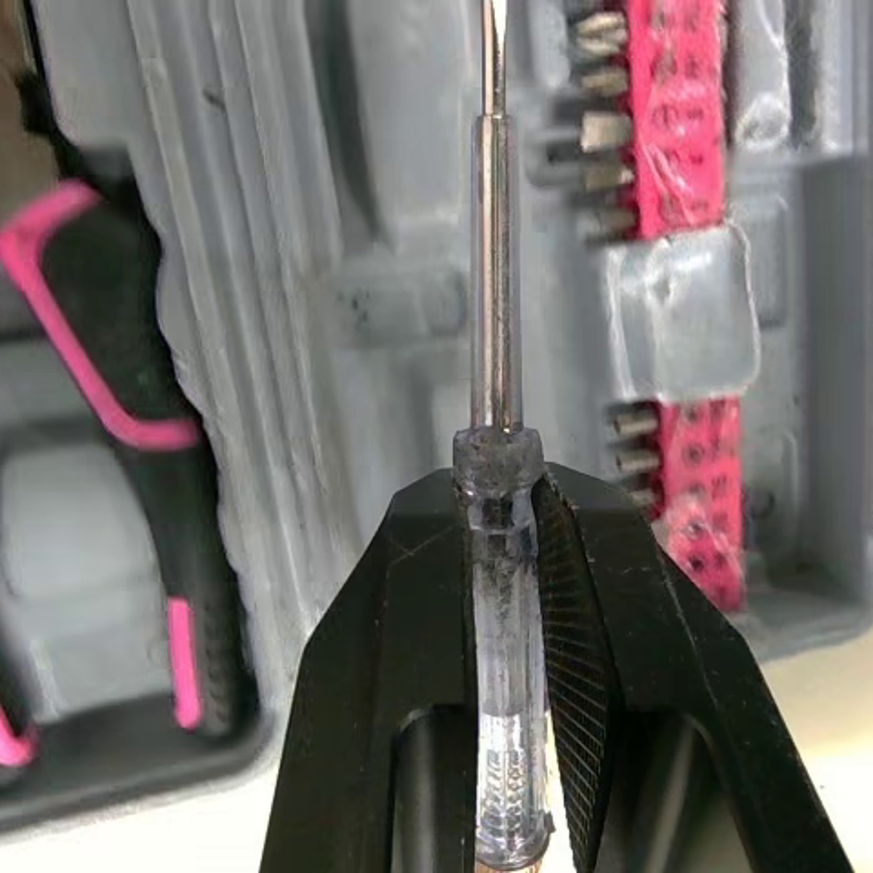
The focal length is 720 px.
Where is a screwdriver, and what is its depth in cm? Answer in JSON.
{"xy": [495, 453], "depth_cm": 8.8}
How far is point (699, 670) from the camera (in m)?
0.060
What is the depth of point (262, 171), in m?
0.116
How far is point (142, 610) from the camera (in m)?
0.135
